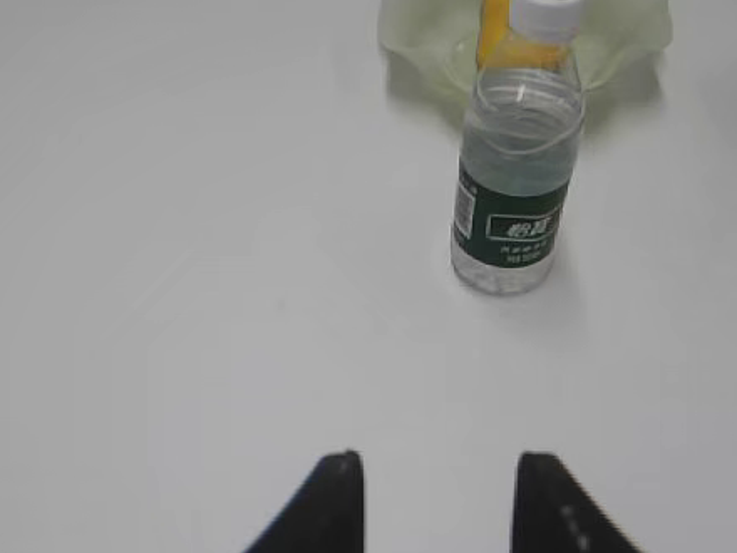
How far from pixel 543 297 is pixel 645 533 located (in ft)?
0.462

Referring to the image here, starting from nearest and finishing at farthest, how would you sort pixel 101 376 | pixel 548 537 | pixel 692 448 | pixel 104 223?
pixel 548 537 → pixel 692 448 → pixel 101 376 → pixel 104 223

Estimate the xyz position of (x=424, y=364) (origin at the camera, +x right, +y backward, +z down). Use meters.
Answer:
(0.029, -0.419, 0.045)

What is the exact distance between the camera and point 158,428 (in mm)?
397

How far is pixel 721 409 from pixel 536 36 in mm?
202

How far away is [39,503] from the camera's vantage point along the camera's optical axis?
0.372m

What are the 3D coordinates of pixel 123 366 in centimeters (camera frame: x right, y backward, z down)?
(-12.2, -42.2, 4.5)

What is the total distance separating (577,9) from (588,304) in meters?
0.165

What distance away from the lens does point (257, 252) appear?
1.561 ft

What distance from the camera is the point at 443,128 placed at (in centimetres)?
55.4

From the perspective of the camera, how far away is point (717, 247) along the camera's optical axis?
1.557 ft

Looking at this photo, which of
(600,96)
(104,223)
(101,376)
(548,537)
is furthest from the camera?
(600,96)

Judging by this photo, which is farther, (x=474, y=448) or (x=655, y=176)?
(x=655, y=176)

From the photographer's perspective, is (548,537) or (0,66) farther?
(0,66)

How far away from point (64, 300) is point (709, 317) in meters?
0.347

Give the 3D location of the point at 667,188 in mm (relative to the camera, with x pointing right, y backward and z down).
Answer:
(188, -511, -55)

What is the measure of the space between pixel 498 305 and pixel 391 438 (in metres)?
0.102

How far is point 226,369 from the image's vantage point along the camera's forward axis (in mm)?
419

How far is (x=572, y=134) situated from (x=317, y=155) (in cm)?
20.3

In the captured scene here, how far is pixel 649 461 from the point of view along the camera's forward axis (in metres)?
0.378

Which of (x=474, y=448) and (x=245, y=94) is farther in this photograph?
(x=245, y=94)

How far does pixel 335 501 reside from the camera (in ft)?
0.329

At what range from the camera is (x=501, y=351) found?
0.424 metres
